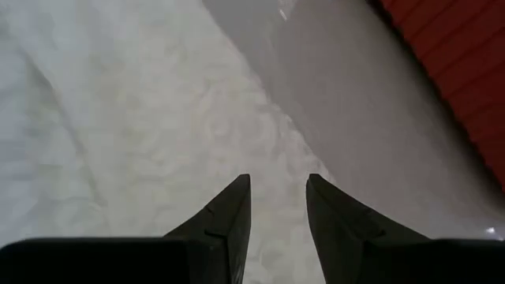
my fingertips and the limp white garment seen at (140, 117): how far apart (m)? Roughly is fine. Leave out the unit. 0.13
